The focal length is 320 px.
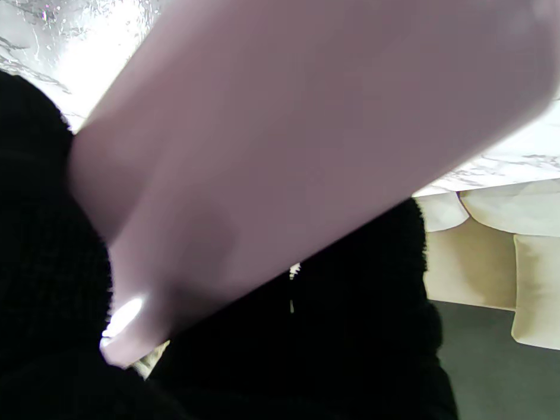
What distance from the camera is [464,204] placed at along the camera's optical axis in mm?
546

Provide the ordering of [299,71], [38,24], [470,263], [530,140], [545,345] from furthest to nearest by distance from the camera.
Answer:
1. [470,263]
2. [545,345]
3. [530,140]
4. [38,24]
5. [299,71]

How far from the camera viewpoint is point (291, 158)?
66 mm

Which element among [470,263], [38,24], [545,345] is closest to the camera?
[38,24]

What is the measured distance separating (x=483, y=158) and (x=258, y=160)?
33.7cm

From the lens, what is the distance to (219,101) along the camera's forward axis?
0.061 meters

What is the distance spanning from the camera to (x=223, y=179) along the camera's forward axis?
0.066 metres

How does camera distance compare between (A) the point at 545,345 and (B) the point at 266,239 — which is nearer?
(B) the point at 266,239

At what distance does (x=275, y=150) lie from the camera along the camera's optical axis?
65 mm

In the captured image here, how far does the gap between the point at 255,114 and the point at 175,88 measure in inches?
0.64

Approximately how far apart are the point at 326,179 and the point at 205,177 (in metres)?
0.025

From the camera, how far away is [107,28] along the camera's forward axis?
0.221 m

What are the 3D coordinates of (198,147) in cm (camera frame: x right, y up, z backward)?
(-1.6, 1.2, -6.4)

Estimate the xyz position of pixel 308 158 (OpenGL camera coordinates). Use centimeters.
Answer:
(0.5, 1.0, -6.6)

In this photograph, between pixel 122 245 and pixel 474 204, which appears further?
pixel 474 204

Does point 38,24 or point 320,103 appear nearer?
point 320,103

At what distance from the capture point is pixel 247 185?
0.221 ft

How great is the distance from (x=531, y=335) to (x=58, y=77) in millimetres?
632

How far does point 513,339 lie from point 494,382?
64mm

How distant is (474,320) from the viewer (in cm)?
50.0

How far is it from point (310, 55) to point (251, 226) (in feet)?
0.116

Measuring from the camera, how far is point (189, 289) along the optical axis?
0.257 ft

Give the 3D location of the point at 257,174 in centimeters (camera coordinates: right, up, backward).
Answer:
(-0.5, 0.7, -6.7)
